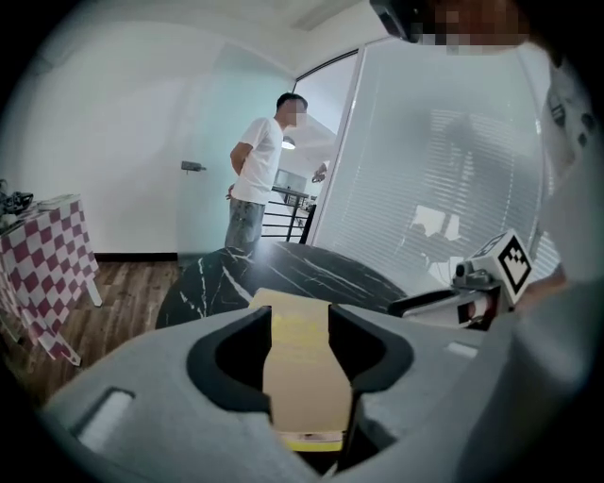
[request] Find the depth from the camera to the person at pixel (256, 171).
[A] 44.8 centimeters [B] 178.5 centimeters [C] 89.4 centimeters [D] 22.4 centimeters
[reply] C
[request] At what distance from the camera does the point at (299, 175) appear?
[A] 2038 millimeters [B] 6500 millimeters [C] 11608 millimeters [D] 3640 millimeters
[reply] D
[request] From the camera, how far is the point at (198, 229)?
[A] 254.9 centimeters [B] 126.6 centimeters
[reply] B
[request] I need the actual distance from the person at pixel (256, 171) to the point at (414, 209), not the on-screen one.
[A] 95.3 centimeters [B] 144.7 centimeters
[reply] A
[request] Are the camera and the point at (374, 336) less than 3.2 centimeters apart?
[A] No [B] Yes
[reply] A
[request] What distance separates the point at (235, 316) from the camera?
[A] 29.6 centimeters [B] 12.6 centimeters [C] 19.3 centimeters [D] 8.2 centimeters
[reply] D
